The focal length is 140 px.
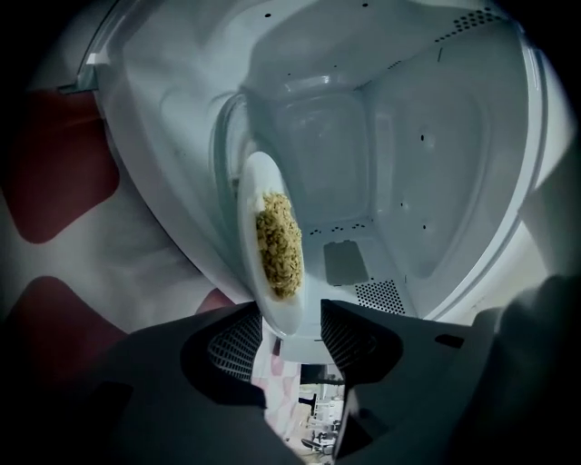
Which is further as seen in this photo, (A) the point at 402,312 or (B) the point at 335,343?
(A) the point at 402,312

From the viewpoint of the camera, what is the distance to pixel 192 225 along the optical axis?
0.202 ft

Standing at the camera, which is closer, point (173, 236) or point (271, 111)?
point (173, 236)

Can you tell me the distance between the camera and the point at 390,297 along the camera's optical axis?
6.46 inches

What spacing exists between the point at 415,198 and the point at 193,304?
297mm

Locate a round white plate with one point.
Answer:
(257,194)

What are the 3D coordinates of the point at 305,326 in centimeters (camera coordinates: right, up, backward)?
(2.3, -13.3, -17.0)

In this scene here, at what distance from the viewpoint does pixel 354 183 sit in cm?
27.8

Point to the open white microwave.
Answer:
[426,172]

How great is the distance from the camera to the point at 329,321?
0.271ft

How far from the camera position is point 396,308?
14.9cm

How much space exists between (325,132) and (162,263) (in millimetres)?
297

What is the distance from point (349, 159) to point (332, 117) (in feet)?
0.29

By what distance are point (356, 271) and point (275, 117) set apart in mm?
305

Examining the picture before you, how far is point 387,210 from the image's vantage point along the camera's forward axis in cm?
24.8

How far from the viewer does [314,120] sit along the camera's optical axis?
0.21 m

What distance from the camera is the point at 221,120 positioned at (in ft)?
0.24

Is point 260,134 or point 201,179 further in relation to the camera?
point 260,134

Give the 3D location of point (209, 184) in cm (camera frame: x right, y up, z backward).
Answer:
(-4.3, 2.5, -6.6)
